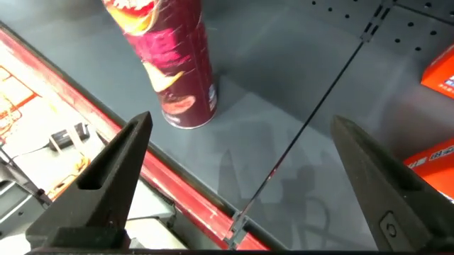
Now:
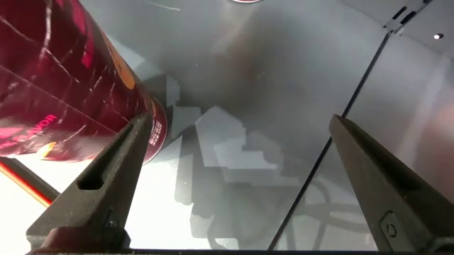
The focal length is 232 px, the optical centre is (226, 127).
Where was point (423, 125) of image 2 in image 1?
[388, 101]
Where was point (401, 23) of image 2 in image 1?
[371, 34]
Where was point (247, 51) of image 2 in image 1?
[259, 53]
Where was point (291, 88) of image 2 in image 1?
[288, 77]
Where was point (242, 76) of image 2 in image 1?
[255, 69]
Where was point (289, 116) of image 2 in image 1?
[287, 94]
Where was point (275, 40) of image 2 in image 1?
[278, 47]
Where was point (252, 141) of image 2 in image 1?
[260, 108]
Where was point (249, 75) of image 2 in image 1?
[259, 68]
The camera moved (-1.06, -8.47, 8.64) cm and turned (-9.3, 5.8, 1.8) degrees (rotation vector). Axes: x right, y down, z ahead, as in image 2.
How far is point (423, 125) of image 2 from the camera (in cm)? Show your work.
Match in image 1: (388, 101)
Lens distortion: small
Without the rotation = (388, 101) rotated by (9.3, -5.8, -1.8) degrees = (358, 60)
Shift in x = 358 - 423 = -65 px
Pixels from centre = 358 - 226 = 132 px
Depth = (focal length · move right - pixels from centre · move ahead) / shift = (232 · (-1.06) - 132 · 8.64) / (-65) = (-245.92 - 1140.48) / (-65) = -1386.4 / (-65) = 21.3 cm
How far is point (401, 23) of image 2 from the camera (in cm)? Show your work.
Match in image 1: (371, 34)
Lens distortion: small
Without the rotation = (371, 34) rotated by (9.3, -5.8, -1.8) degrees = (347, -11)
Shift in x = 347 - 401 = -54 px
Pixels from centre = 347 - 226 = 121 px
Depth = (focal length · move right - pixels from centre · move ahead) / shift = (232 · (-1.06) - 121 · 8.64) / (-54) = (-245.92 - 1045.44) / (-54) = -1291.36 / (-54) = 23.9 cm
